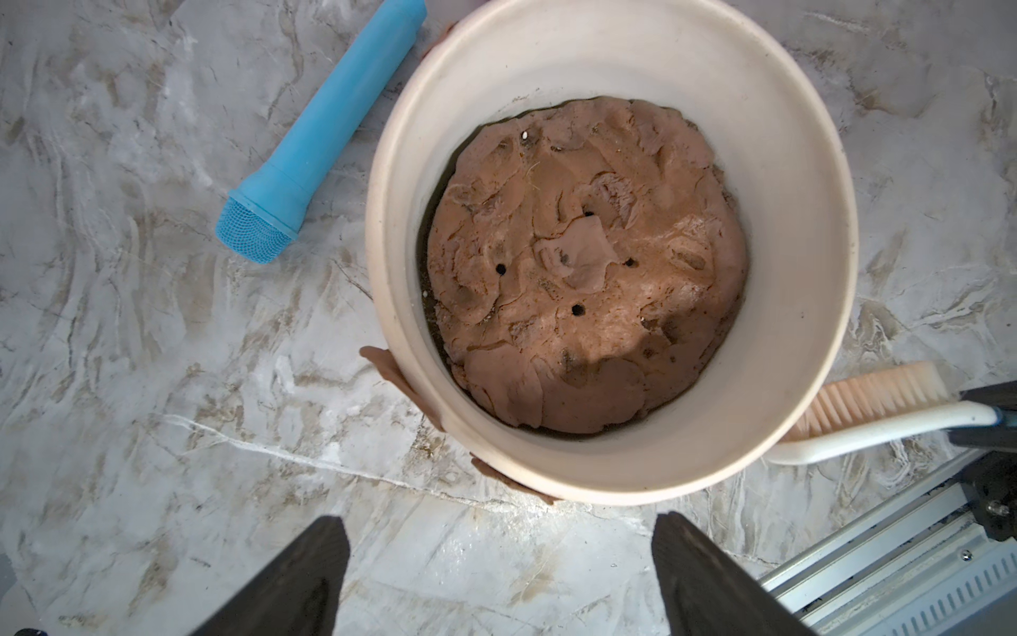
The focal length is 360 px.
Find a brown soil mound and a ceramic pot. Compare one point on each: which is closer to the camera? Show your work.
Brown soil mound: at (583, 264), depth ~ 19.6 cm
Ceramic pot: at (797, 165), depth ~ 15.7 cm
Comparison: 15.7 < 19.6
Closer: ceramic pot
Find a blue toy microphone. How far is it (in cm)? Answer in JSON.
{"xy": [319, 138], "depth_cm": 26.9}
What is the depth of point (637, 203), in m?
0.195
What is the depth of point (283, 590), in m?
0.067
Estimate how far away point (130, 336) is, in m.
0.286
